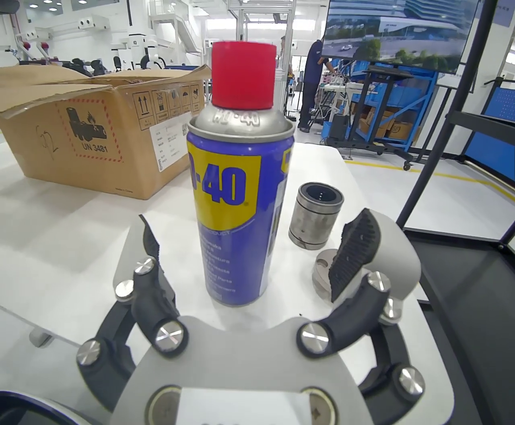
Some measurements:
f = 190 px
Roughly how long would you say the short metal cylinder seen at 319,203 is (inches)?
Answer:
3 inches
